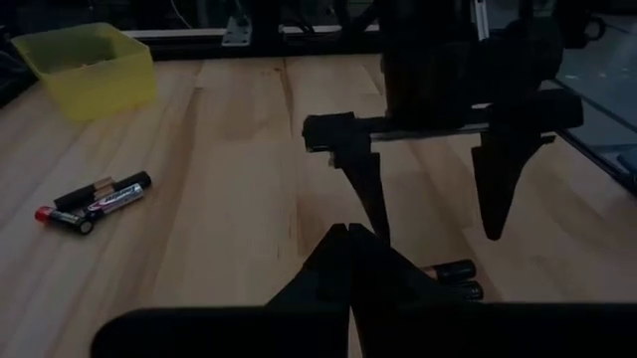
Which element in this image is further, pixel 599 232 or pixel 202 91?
pixel 202 91

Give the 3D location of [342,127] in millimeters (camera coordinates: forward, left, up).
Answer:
(207, -14, 35)

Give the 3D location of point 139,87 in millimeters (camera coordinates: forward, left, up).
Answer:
(438, 247, 130)

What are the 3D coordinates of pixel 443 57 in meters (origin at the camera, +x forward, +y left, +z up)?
(0.158, -0.060, 0.061)

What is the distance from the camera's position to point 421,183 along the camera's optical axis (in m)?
0.328

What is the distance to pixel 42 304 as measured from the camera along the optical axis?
225mm

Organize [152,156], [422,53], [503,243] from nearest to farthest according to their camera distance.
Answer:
[422,53]
[503,243]
[152,156]

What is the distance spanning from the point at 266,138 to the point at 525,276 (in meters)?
0.292

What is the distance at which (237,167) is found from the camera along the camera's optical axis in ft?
1.132

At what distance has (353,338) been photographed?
210mm

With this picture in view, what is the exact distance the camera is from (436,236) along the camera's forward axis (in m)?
0.275

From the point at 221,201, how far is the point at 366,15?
44.8 centimetres

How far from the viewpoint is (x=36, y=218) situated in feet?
0.906

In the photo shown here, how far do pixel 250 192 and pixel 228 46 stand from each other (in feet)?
1.226

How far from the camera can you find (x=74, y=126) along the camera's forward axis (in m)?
0.404

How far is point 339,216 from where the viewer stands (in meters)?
0.293

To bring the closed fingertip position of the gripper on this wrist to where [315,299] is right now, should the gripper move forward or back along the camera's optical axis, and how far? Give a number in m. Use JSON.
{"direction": "back", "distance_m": 0.051}

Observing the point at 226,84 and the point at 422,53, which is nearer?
the point at 422,53

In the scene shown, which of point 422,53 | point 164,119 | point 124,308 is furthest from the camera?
point 164,119

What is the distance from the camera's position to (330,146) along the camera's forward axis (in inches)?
8.06

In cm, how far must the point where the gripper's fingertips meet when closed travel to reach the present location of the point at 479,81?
11.0

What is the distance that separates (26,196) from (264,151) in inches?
9.18

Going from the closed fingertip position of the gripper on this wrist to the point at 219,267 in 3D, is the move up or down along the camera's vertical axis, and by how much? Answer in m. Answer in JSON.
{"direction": "down", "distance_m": 0.047}

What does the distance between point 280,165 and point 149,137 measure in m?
0.171

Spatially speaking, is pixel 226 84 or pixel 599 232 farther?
pixel 226 84

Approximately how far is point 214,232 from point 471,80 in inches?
8.84

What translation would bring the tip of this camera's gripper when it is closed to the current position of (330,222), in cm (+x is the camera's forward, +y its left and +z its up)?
(17.8, 0.1, -1.7)
